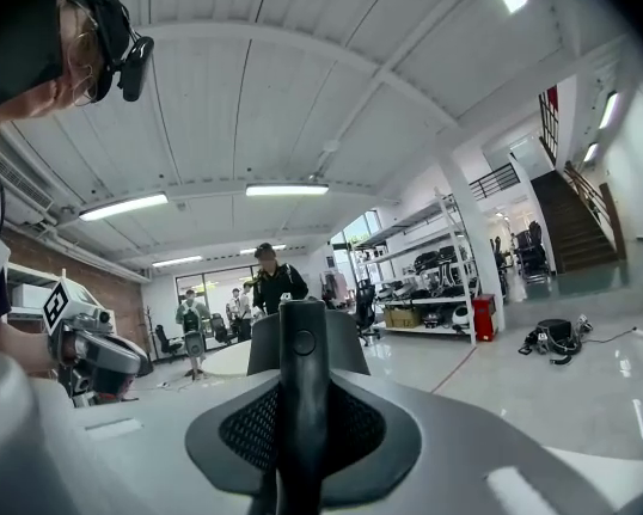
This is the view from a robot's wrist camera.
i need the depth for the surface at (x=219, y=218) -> From where the picture was taken, the surface at (x=219, y=218) is about 3.09 m away.
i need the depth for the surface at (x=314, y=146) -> From where the picture was taken, the surface at (x=314, y=146) is about 2.18 m away.
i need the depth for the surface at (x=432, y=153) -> From where the picture was taken, the surface at (x=432, y=153) is about 2.41 m away.
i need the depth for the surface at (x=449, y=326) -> From where the picture was taken, the surface at (x=449, y=326) is about 2.05 m away.
